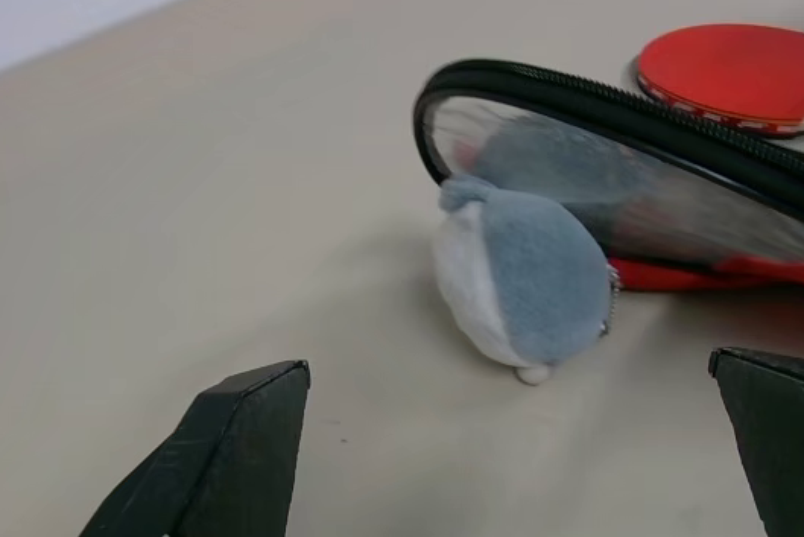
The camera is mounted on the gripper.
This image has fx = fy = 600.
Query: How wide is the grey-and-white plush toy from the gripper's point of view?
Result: I'd say 79 millimeters.
